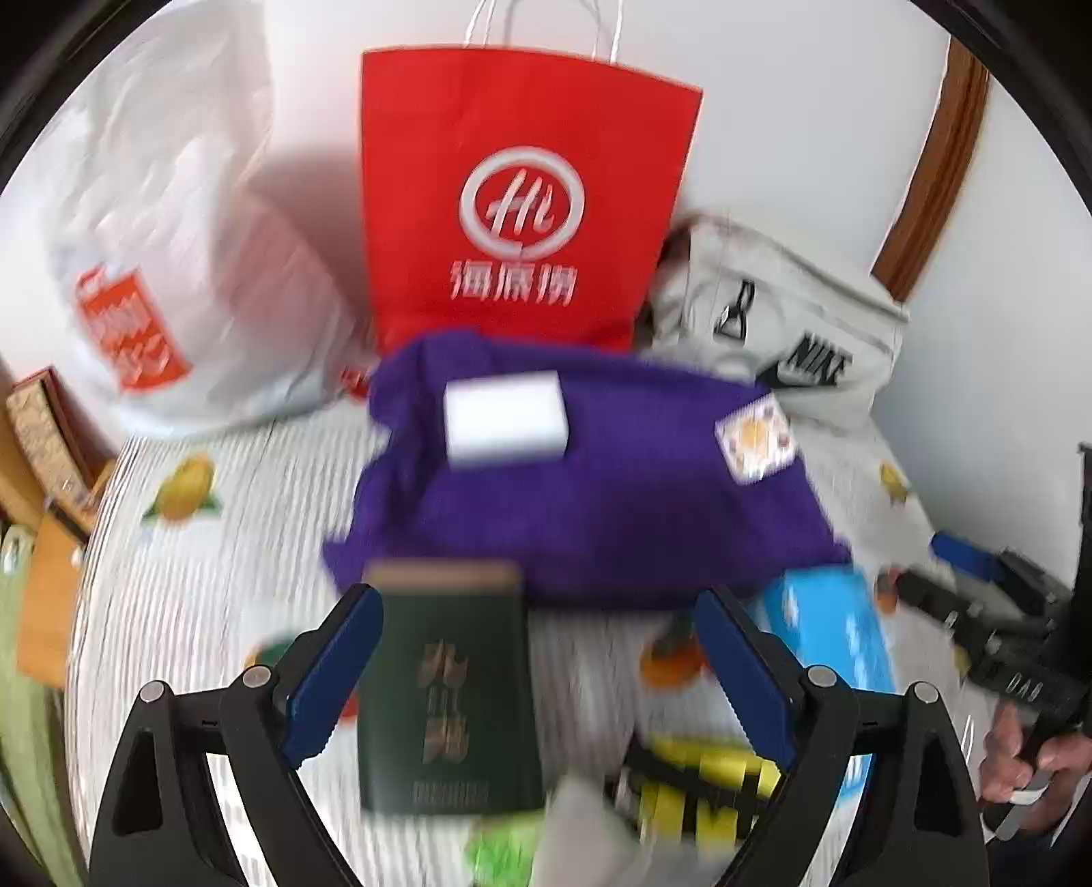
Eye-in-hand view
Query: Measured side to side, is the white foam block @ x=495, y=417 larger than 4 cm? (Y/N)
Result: Y
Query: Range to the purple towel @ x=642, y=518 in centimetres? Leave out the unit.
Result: 29.5
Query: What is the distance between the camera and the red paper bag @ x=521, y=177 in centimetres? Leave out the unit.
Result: 22.7
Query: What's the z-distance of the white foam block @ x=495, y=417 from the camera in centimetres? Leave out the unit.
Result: 27.8
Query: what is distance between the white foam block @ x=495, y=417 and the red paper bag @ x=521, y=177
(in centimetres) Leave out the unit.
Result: 16.8
